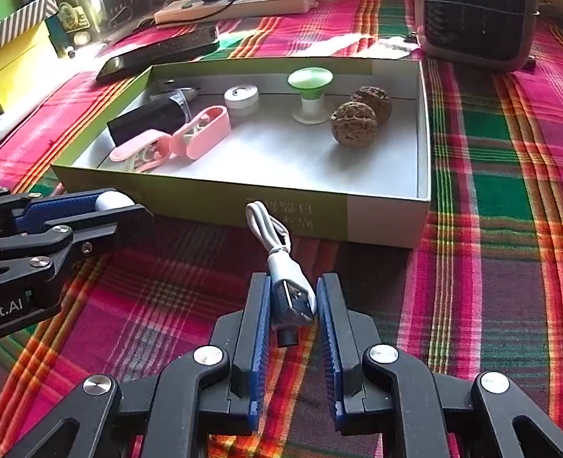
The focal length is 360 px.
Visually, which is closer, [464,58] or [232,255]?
[232,255]

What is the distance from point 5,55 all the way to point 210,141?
17.38 inches

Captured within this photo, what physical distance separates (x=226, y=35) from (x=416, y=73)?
277 millimetres

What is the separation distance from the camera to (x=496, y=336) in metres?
0.14

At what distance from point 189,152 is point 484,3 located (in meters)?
0.28

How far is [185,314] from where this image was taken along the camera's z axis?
17.7 cm

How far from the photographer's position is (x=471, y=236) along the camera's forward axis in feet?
0.58

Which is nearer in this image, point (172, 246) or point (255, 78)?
point (172, 246)

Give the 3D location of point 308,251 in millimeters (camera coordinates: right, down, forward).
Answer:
(14, 12, 191)

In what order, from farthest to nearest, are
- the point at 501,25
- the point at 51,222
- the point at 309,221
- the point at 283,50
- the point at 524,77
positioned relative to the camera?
the point at 283,50 → the point at 524,77 → the point at 501,25 → the point at 309,221 → the point at 51,222

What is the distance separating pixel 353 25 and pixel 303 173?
281mm

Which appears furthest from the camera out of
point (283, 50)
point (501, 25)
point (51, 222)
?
point (283, 50)

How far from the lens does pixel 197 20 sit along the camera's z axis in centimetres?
48.4

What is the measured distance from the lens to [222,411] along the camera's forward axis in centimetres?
7.0

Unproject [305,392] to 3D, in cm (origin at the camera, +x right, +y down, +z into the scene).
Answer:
(1.0, 7.0, 14.5)

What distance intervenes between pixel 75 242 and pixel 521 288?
0.666 feet

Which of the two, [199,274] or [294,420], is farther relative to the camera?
[199,274]

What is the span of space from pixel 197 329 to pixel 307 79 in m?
0.18

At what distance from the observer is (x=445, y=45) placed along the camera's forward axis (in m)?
0.28

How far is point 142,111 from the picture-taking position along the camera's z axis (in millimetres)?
259

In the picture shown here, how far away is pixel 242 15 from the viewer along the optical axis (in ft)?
1.52

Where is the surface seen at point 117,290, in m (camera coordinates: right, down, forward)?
(-0.094, 0.037, 0.192)

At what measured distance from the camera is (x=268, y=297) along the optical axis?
0.365ft
